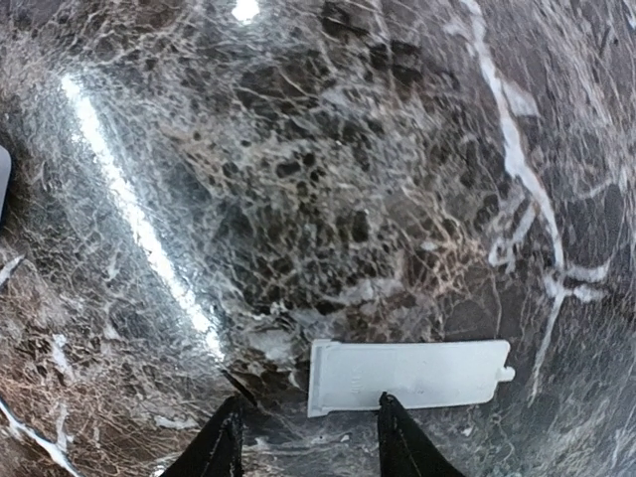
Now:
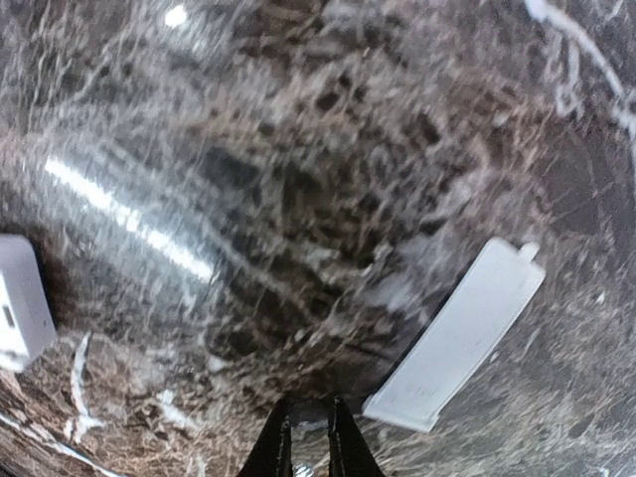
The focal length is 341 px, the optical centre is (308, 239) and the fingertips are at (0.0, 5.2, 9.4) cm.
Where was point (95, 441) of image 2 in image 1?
out of view
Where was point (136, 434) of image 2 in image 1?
[21, 359]
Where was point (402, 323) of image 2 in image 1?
[273, 373]
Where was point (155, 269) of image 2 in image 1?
[97, 234]
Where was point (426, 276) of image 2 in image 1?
[308, 345]
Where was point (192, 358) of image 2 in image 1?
[93, 318]
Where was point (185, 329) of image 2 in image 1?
[98, 293]
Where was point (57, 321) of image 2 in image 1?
[2, 232]
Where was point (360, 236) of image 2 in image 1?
[264, 287]
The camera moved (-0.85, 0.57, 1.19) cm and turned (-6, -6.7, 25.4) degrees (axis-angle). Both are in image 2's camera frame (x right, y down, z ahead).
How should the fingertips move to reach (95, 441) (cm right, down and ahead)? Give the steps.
Match in image 1: out of view, so can't triangulate
Estimated depth ≈ 10.5 cm
Right of the camera ≈ -8.8 cm
Down from the camera ≈ 8.4 cm
From the fingertips = (right, down, depth) − fingertips = (-8.8, 8.4, 10.5) − (0.0, 5.2, 9.4) = (-8.8, 3.2, 1.1) cm
Between the fingers? no
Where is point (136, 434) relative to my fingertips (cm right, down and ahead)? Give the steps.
Match in image 1: (21, 359)
Lens distortion: too large to triangulate
Estimated depth ≈ 10.1 cm
Right of the camera ≈ -6.4 cm
Down from the camera ≈ 7.2 cm
From the fingertips = (right, down, depth) − fingertips = (-6.4, 7.2, 10.1) − (0.0, 5.2, 9.4) = (-6.4, 2.0, 0.7) cm
Between the fingers? no
